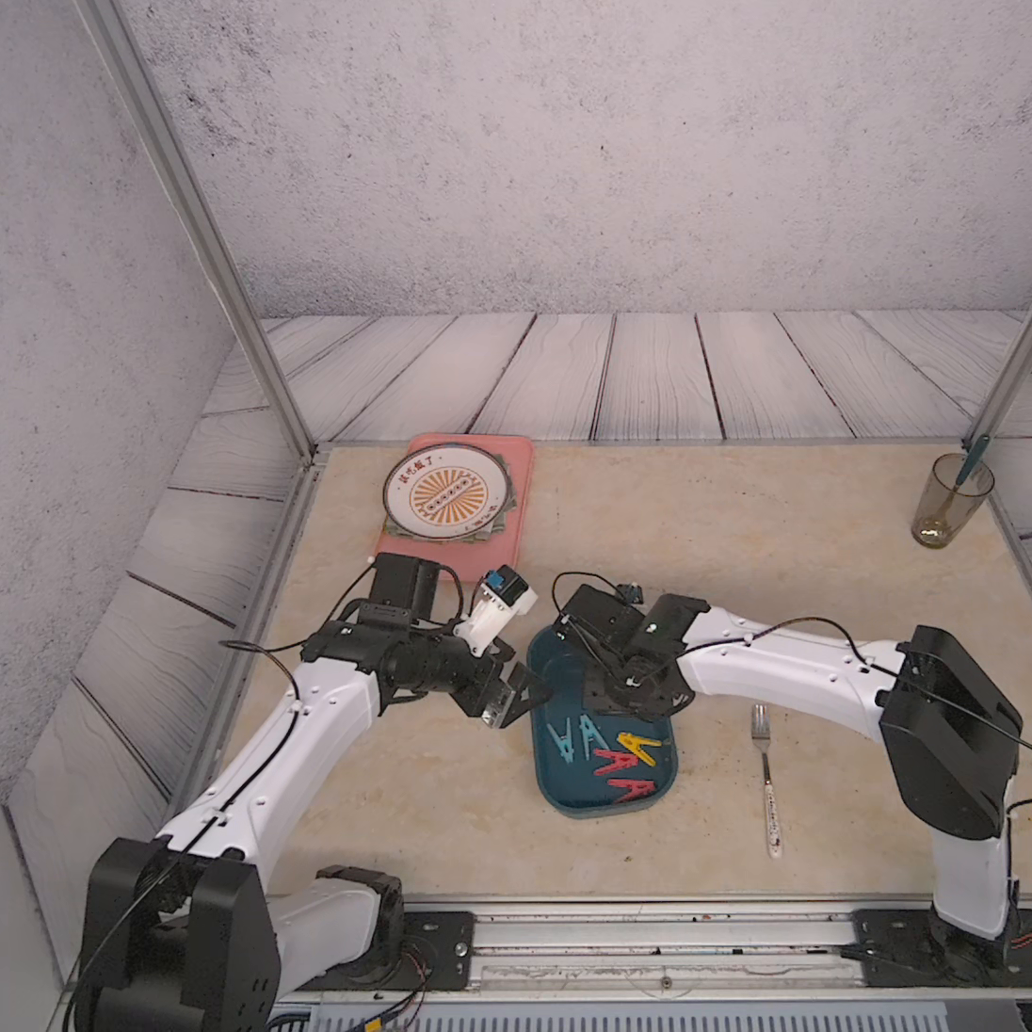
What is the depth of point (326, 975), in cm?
73.2
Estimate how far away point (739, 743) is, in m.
0.901
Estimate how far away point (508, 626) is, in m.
0.739
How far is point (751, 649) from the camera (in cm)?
57.3
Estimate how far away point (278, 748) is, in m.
0.490
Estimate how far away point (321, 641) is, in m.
0.598
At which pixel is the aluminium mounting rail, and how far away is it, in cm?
(767, 948), 75.9 cm
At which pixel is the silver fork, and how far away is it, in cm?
(762, 734), 90.5 cm
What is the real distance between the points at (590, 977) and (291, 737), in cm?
45.1
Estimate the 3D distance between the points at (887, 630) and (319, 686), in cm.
82.4
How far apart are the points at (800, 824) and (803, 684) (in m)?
0.394
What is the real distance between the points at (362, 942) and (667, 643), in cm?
37.4
